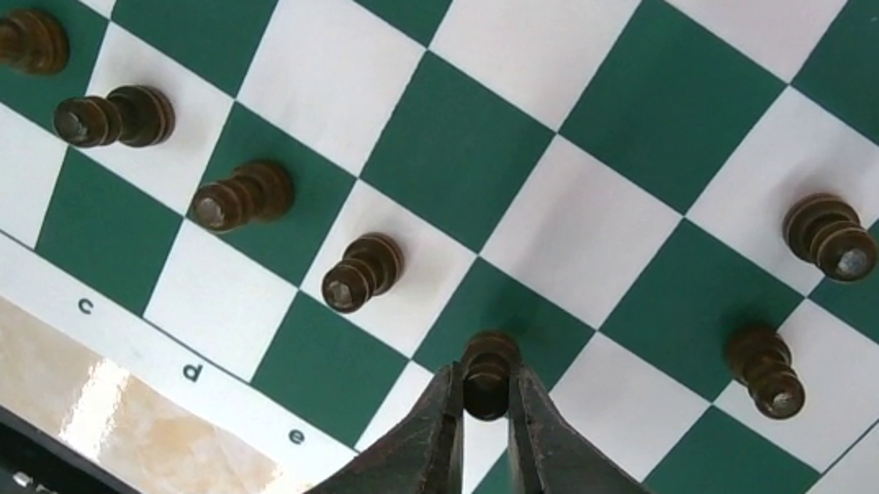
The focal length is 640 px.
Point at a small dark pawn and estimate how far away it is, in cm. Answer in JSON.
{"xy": [133, 115], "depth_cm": 15.6}
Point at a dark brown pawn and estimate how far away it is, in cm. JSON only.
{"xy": [27, 41], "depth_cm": 15.4}
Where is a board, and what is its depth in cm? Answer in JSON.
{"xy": [580, 97], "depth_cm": 15.0}
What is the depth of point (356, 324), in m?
0.18
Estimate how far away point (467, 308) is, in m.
0.17
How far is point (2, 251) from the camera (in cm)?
18.9
